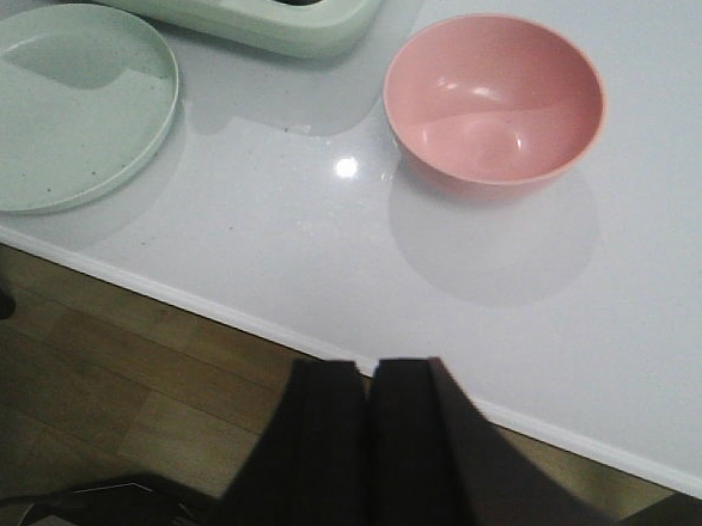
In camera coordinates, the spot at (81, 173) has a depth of 403mm.
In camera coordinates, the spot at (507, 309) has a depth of 359mm.
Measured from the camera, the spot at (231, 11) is 395mm away.
